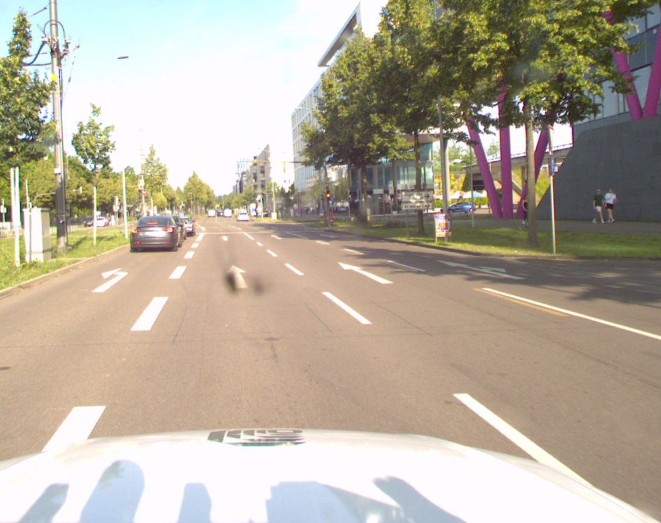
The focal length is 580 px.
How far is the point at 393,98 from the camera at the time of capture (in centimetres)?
2750

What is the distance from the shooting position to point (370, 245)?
27.0m

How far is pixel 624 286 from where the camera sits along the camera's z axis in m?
11.8

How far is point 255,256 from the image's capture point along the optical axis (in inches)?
831

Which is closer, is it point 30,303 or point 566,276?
point 30,303

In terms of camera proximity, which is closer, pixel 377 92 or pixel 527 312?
pixel 527 312

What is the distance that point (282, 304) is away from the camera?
967 cm

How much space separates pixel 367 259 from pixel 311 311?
1003 cm

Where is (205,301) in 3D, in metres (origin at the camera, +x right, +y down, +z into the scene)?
(-2.29, 0.69, 10.16)

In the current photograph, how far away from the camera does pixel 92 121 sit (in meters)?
23.6

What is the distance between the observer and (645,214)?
99.3 feet

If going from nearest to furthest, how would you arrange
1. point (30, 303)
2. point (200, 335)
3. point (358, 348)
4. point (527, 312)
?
point (358, 348) < point (200, 335) < point (527, 312) < point (30, 303)

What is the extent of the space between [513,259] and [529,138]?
4.21 metres

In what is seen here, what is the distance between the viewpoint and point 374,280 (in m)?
13.1

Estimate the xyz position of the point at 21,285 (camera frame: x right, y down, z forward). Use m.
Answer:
(-6.29, 0.49, 11.01)

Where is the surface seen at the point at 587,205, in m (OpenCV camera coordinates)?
(13.81, -3.23, 34.47)

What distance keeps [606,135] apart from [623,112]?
348cm

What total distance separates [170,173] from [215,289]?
37725 millimetres

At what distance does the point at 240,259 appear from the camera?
19897mm

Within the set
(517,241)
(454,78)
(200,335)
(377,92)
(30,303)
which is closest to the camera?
(200,335)

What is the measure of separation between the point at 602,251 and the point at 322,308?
11883mm

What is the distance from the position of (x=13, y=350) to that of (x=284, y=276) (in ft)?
27.1

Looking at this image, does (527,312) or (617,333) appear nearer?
(617,333)
